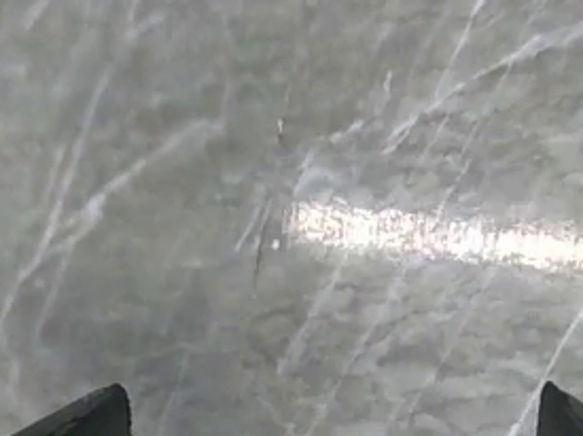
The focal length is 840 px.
Which is nearer to us in this shot, the spot at (437, 41) or the spot at (30, 360)? Return JSON.
Answer:
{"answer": "spot at (437, 41)"}
Which is nearer to us in this shot, the spot at (391, 356) or the spot at (119, 89)? Return JSON.
Answer:
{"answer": "spot at (391, 356)"}
Which is nearer to us in this shot, the spot at (382, 225) or the spot at (75, 77)? Return JSON.
Answer:
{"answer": "spot at (382, 225)"}
Has the spot at (11, 164) got more than 700 mm of space between it and the camera? Return JSON.
Answer:
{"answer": false}
Please compute the straight-line distance between the spot at (11, 164) and the spot at (382, 225). Answer in millimeters. A rough figure will do. Return JSON.
Answer:
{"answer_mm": 249}
